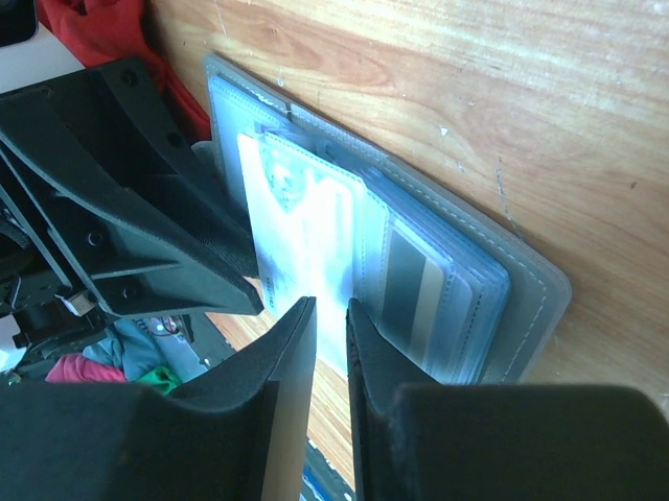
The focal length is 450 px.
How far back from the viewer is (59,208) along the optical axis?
18.3 centimetres

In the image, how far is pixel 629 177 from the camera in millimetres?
76

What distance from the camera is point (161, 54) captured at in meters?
0.221

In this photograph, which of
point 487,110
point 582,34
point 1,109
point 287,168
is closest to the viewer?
point 582,34

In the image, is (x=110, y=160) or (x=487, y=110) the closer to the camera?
(x=487, y=110)

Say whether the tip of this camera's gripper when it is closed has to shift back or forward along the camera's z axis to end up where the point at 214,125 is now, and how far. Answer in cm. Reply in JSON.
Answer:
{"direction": "forward", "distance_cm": 3.8}

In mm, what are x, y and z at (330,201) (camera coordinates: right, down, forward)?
(-1, -14, 132)

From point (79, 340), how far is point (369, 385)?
1.513 feet

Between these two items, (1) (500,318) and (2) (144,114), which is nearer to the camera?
(1) (500,318)

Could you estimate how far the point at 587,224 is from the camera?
86 mm

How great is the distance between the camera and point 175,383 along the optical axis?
824 mm

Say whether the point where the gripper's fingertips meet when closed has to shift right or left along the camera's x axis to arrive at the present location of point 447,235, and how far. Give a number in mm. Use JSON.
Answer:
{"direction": "right", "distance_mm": 29}

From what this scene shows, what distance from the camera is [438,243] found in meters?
0.106

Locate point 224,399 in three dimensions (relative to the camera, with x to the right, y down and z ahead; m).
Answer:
(-0.017, 0.023, 0.069)

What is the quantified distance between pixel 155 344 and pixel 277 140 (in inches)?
31.87

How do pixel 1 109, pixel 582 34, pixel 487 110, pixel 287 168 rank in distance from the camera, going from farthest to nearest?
pixel 1 109 > pixel 287 168 > pixel 487 110 > pixel 582 34

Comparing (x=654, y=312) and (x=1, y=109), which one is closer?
(x=654, y=312)

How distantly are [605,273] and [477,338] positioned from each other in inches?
1.35

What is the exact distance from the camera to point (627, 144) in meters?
0.074

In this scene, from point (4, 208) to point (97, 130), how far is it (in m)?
0.072

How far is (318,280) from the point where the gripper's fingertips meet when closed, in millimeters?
13

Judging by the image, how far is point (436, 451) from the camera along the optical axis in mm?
30

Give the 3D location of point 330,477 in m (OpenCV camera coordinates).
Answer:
(-0.002, 0.161, 0.318)

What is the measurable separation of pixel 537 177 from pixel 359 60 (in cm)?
5.6

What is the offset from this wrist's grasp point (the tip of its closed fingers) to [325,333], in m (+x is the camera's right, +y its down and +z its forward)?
(-0.002, 0.013, 0.024)

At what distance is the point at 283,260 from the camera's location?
171 mm

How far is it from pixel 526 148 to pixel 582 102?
1.4 cm
